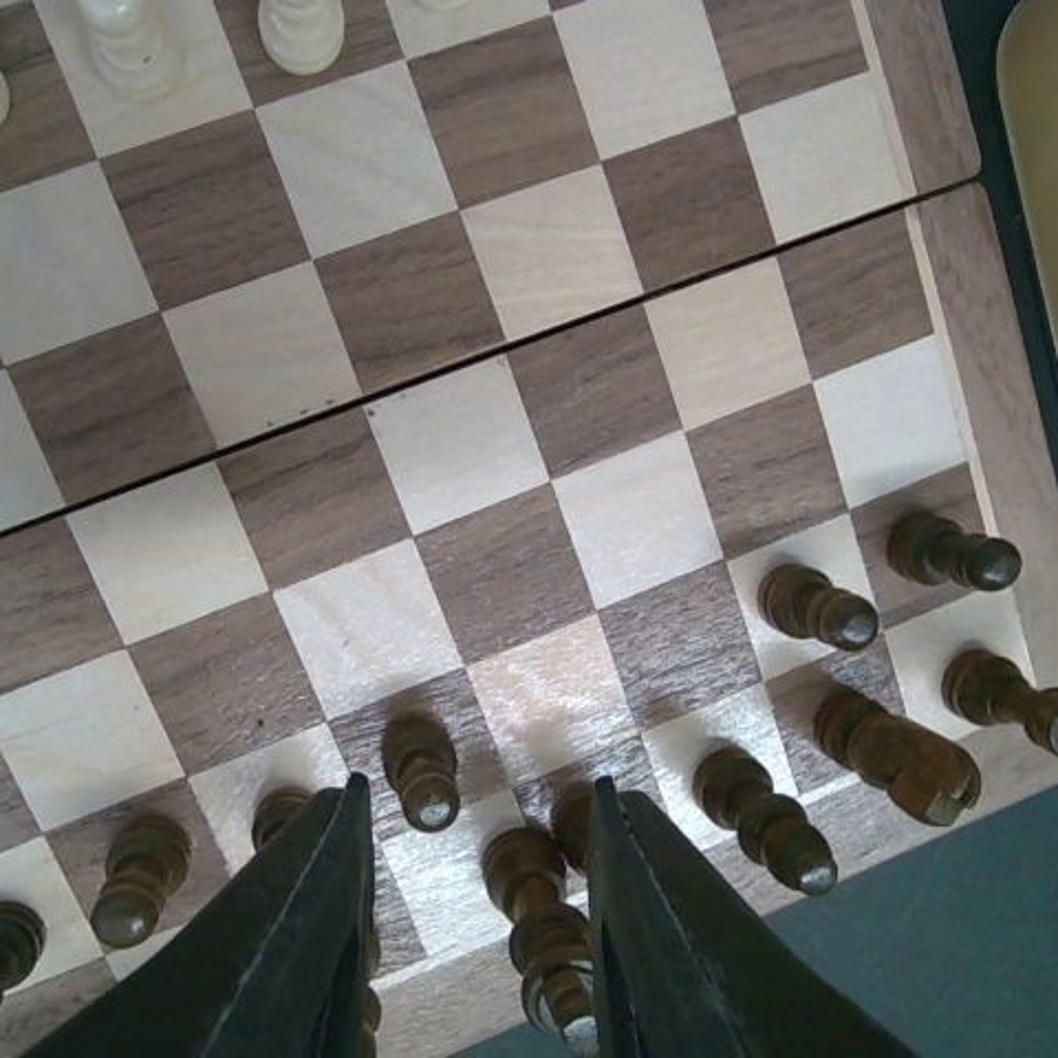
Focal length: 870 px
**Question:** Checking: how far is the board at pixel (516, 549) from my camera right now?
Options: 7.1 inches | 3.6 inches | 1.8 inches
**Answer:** 7.1 inches

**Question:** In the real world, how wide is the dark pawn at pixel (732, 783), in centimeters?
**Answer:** 1.4 centimeters

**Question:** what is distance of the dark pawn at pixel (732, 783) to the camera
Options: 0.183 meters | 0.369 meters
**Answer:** 0.183 meters

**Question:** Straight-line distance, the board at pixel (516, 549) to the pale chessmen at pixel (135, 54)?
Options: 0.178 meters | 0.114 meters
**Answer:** 0.114 meters

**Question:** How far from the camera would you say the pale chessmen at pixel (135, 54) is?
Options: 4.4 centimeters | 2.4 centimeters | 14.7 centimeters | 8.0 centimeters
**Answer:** 14.7 centimeters

